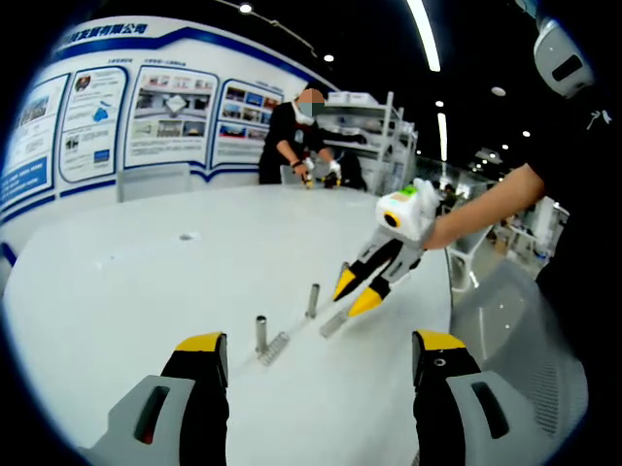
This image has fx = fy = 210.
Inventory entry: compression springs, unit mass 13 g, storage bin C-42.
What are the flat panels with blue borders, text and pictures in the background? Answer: Information display boards.
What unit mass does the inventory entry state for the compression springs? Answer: The stated unit mass is 13 g.
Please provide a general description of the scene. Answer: The view shows a large white work surface in an indoor space with a dark ceiling and bright lights. A hand-held gripper reaches in from the right towards small metal parts, while the camera's own gripper jaws appear along the lower edge. A person in dark clothing works at the far side, near display panels on the wall and a shelving unit.
Report the depth value at the bench at pixel (224, 262). Answer in a sentence. Answer: The picture puts the bench at pixel (224, 262) at a depth of 0.393 m.
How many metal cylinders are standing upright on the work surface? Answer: There are two upright metal cylinders.
